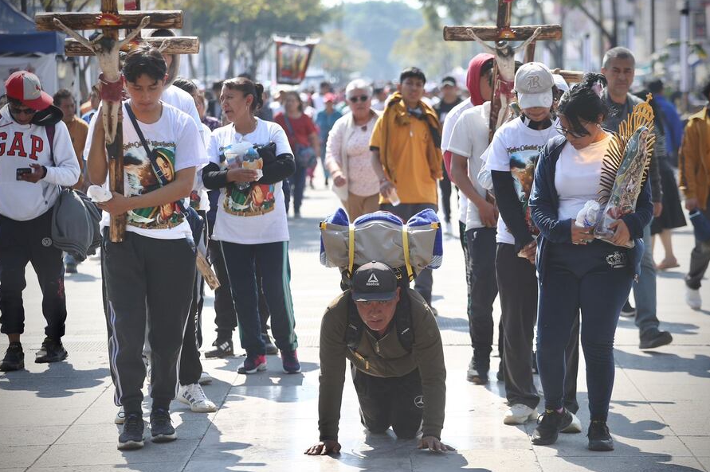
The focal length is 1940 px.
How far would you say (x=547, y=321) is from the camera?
9.71m

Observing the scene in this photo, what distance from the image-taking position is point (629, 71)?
1346cm

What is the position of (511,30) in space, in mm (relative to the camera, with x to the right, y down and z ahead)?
(958, -1254, 11840)

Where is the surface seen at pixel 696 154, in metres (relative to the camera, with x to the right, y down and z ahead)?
(2.83, -0.67, 16.09)

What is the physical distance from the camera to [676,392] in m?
11.8

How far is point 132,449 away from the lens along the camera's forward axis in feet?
32.3

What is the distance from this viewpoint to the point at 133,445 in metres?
9.81

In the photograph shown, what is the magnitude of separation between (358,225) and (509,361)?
67.9 inches

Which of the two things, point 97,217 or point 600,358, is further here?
point 97,217

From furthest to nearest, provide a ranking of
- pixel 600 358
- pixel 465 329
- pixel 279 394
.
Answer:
pixel 465 329 → pixel 279 394 → pixel 600 358

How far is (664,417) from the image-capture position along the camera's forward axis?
426 inches

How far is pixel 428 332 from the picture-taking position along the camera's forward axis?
927 cm

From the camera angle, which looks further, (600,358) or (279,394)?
(279,394)

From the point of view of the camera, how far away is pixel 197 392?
1132cm

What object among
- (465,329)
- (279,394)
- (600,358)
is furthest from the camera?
(465,329)

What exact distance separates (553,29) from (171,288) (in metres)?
3.31

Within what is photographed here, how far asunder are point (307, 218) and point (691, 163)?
1432 cm

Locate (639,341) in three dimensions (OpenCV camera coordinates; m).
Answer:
(2.11, 0.78, 14.36)

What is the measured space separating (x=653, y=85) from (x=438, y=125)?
16.1 feet

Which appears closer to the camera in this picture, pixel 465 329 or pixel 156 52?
pixel 156 52

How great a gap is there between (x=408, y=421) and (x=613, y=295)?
1.28 m

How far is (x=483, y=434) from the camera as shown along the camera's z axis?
10.2 m

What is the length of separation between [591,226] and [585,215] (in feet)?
0.20
